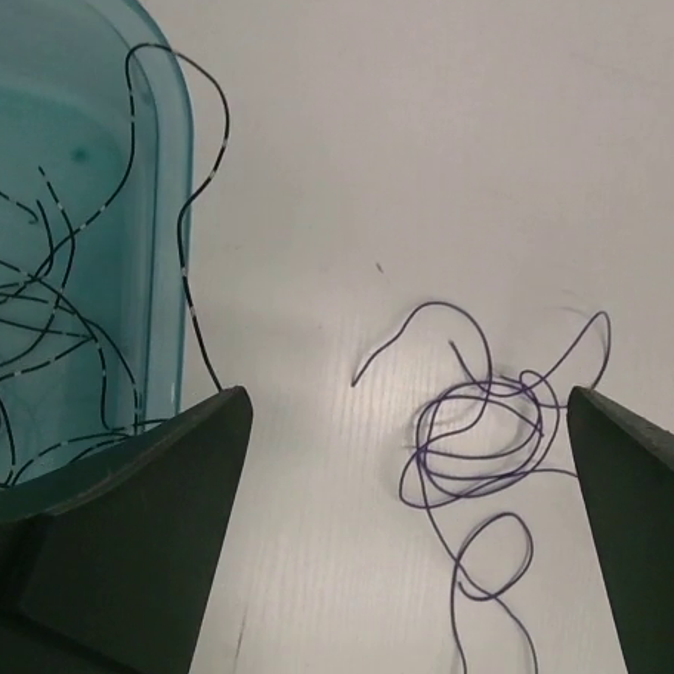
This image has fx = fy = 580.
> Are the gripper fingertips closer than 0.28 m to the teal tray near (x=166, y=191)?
yes
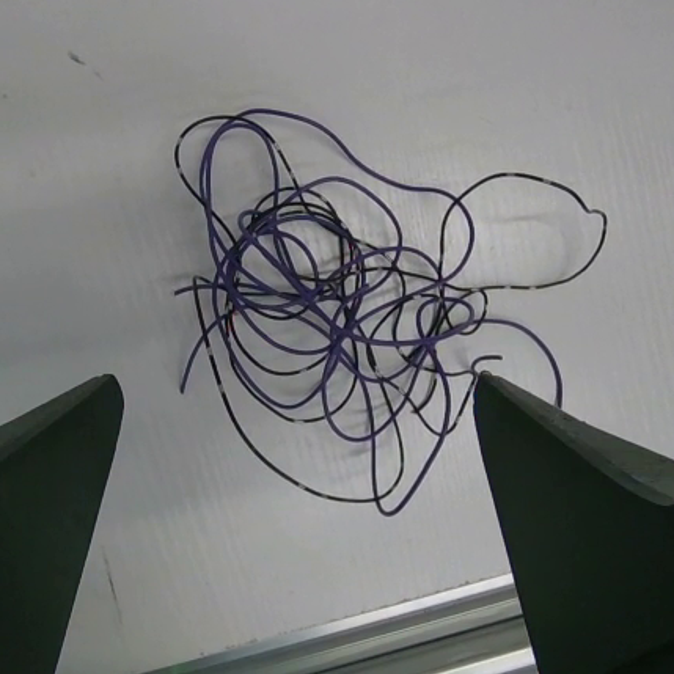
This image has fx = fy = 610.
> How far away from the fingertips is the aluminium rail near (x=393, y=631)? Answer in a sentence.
Right now, the aluminium rail near (x=393, y=631) is 0.208 m from the gripper tips.
